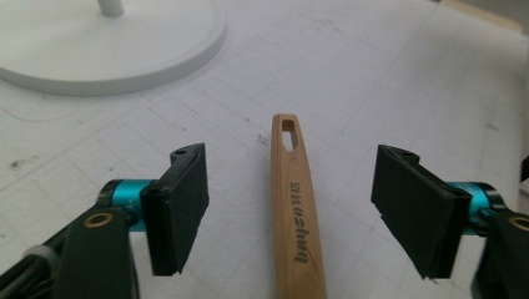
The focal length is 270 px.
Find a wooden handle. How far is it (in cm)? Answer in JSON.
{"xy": [300, 277], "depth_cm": 11.7}
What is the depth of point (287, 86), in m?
0.228
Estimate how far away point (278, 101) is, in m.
0.215
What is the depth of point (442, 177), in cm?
18.7
